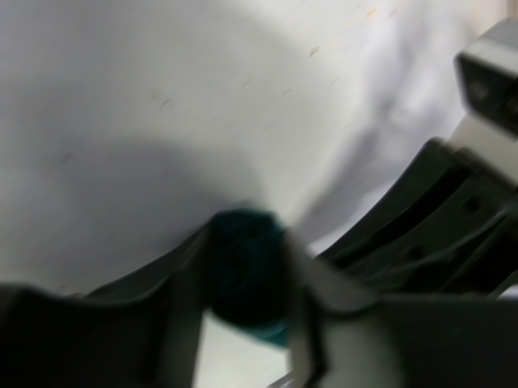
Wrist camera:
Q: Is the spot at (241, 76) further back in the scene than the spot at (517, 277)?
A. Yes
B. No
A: B.
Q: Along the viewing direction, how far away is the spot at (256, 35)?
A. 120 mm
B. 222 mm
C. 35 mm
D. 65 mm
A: A.
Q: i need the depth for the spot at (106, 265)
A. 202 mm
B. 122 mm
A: B.
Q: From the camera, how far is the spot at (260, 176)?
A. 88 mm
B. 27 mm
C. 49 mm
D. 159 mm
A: D.
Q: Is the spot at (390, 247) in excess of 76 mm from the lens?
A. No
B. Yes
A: B.
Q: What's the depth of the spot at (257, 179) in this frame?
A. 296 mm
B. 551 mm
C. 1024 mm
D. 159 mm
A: D.
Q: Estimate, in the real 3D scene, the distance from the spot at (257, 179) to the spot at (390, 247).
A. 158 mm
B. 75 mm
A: B.
